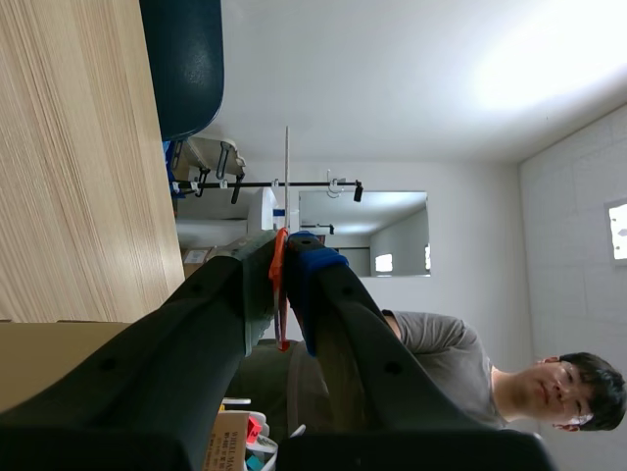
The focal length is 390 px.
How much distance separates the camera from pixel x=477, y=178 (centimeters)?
260.3 centimeters
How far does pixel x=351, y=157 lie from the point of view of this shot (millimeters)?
2501 millimeters
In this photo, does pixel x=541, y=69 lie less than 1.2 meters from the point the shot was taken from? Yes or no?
no
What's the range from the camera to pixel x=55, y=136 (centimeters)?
27.3 centimeters
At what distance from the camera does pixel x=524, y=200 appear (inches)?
100.8 inches
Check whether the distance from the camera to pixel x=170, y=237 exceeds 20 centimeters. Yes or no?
yes
